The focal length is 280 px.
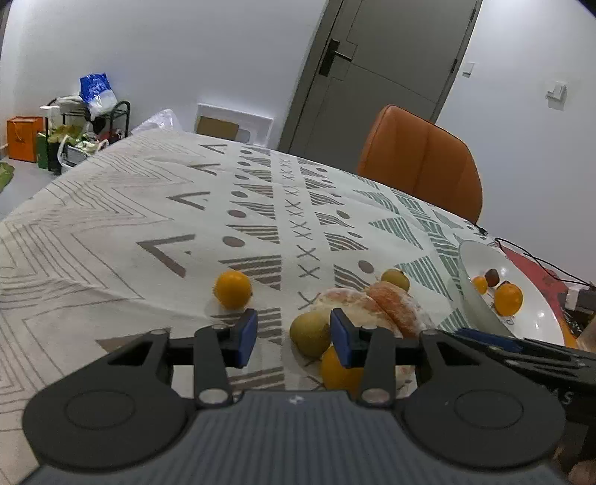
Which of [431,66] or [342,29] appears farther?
[431,66]

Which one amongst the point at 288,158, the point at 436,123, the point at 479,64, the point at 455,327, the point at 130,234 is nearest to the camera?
the point at 130,234

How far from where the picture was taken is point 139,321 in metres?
0.141

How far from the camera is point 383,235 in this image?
31.4 cm

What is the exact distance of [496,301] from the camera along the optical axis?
26.3cm

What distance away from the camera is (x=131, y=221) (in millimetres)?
199

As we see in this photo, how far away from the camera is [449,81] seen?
1270mm

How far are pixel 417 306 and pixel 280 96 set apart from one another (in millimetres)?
1490

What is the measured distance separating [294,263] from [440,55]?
1.742 metres

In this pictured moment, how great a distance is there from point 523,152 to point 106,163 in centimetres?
130.4

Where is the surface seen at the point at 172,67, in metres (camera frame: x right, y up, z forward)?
(-0.697, 1.027, 1.203)

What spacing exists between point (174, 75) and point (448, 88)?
162.2cm

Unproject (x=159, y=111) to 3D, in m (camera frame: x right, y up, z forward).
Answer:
(-0.808, 0.814, 1.351)

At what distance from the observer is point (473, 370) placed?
62 mm

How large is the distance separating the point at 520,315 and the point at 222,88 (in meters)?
1.599

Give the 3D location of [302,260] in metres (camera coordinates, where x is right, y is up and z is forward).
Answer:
(0.005, -0.009, 0.224)

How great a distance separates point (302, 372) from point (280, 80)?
1533 mm

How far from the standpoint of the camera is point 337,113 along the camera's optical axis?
1435 millimetres

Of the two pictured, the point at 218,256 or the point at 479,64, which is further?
the point at 479,64

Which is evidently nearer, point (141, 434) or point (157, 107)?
point (141, 434)

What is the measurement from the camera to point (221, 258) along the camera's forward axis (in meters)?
0.199

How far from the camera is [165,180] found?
0.267 metres

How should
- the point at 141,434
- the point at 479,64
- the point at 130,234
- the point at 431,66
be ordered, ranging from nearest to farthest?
the point at 141,434, the point at 130,234, the point at 479,64, the point at 431,66
